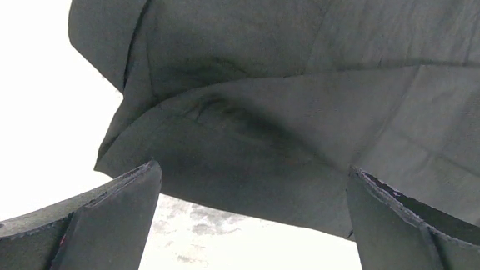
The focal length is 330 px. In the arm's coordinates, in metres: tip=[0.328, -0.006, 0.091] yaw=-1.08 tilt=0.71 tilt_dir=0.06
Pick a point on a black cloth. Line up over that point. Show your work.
Black cloth: at (277, 60)
Where the gripper would land: (219, 134)
Error right in the image ≈ 0.041 m
Error up in the image ≈ 0.047 m
Image right, in the arm's axes = (cos(yaw), sin(yaw)) = (cos(-1.08), sin(-1.08)) = (0.471, -0.882)
Image up, in the arm's axes = (-sin(yaw), cos(yaw)) = (0.882, 0.471)
Move = error right × image right + error up × image up = 0.041 × (0.471, -0.882) + 0.047 × (0.882, 0.471) = (0.061, -0.014) m
Target = tip + move = (0.328, -0.006) + (0.061, -0.014) = (0.389, -0.020) m
Length of the move = √(0.061² + (-0.014)²) = 0.063 m
Lined up before the move (within 0.02 m)? 0.063 ≥ 0.02, so no
